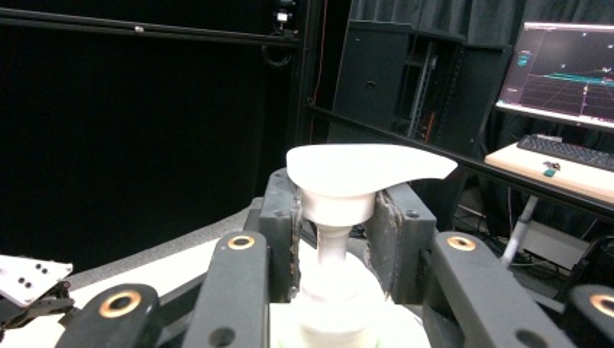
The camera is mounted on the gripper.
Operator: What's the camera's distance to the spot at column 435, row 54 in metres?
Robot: 1.83
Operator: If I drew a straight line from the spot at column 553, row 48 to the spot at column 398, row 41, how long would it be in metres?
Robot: 0.59
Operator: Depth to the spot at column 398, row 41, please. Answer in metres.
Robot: 1.40
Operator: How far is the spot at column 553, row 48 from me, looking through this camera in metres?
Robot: 1.22
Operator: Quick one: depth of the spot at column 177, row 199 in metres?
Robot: 1.41
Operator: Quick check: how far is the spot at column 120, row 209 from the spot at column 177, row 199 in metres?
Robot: 0.23
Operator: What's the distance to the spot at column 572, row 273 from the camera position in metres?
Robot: 1.01
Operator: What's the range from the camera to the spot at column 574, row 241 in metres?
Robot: 1.33
